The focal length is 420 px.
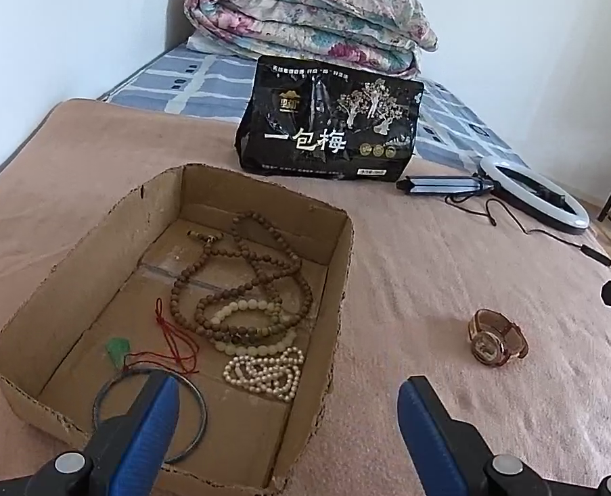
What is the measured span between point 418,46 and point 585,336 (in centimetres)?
101.6

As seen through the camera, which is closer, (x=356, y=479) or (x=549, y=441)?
(x=356, y=479)

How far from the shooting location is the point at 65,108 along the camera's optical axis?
0.522 m

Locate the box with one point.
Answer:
[318, 321]

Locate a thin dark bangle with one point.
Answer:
[204, 412]

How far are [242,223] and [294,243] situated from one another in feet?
0.170

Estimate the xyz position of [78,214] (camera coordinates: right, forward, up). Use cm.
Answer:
(-22.1, 36.6, 3.6)

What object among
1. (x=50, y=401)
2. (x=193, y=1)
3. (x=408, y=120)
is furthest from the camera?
(x=193, y=1)

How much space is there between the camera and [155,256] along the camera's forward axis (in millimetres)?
339

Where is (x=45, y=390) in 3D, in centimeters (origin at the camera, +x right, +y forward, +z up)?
(-16.4, 21.5, -8.9)

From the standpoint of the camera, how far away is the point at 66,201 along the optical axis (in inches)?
14.88

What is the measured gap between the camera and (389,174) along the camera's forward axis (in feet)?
1.898

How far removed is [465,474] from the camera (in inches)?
2.78

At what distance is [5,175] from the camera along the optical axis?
38.5 cm

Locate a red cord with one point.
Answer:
[176, 345]

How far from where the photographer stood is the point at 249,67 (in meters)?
1.034

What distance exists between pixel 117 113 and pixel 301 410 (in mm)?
522

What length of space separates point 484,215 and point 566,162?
176.3cm

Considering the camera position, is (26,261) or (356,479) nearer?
(356,479)

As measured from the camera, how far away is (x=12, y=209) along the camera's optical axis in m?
0.347
